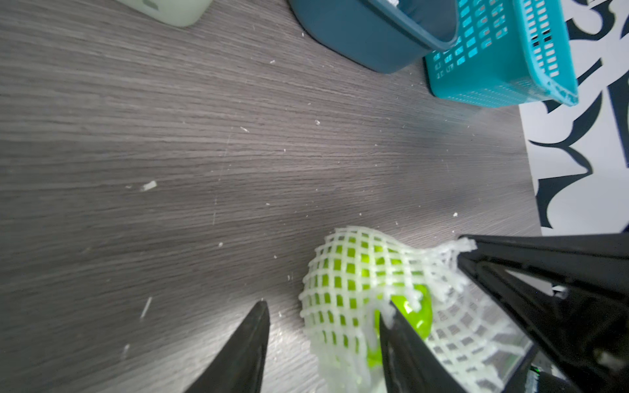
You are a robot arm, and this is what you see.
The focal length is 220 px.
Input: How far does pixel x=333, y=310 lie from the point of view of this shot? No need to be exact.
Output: About 11 cm.
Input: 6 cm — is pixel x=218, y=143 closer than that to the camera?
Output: No.
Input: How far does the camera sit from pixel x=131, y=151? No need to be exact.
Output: About 11 cm.
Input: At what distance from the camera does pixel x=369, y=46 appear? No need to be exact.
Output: About 18 cm.
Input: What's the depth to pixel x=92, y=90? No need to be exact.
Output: About 11 cm.
